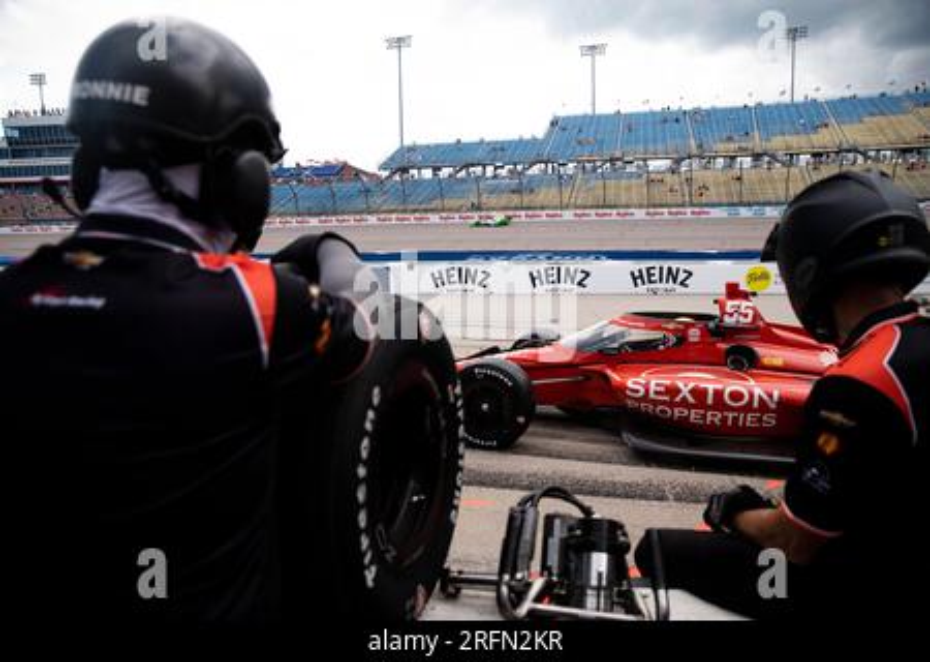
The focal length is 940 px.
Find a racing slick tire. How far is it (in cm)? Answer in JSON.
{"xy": [377, 485], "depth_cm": 179.7}
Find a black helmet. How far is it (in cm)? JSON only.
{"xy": [176, 118], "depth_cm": 149.4}
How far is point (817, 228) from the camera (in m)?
1.855
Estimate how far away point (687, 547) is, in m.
2.006
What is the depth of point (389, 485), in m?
1.890
